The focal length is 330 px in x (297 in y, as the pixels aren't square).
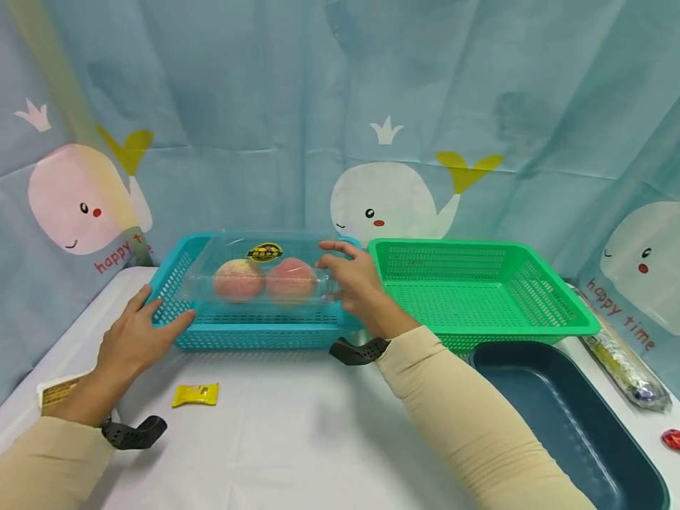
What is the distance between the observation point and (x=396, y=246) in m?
0.677

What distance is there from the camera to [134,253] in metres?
0.734

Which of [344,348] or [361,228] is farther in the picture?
[361,228]

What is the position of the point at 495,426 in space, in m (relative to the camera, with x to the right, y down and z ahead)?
(0.142, 0.174, 0.298)

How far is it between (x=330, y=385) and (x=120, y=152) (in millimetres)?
546

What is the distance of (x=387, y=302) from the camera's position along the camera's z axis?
0.395 meters

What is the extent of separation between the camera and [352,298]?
419 millimetres

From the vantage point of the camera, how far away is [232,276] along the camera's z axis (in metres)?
0.476

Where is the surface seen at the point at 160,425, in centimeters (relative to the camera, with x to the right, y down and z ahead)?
(-20.9, 22.0, 38.6)

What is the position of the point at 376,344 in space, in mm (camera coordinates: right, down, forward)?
(42, 114, 376)

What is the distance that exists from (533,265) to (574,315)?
5.50 inches

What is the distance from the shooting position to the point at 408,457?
0.420 metres

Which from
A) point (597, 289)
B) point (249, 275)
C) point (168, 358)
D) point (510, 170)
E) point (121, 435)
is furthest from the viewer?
point (597, 289)

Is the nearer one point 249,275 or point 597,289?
point 249,275

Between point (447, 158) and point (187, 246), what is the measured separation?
1.688 feet

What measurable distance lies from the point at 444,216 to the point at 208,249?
44.6 centimetres

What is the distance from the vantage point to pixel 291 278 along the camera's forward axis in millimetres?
480

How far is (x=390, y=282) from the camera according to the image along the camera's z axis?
0.711m

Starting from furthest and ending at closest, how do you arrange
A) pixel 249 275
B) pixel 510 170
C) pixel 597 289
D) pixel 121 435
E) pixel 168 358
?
pixel 597 289 > pixel 510 170 > pixel 168 358 > pixel 249 275 > pixel 121 435

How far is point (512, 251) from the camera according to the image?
69.2 cm

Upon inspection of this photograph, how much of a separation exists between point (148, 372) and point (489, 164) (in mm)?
677

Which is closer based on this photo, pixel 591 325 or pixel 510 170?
pixel 591 325

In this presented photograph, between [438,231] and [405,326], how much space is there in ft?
1.161
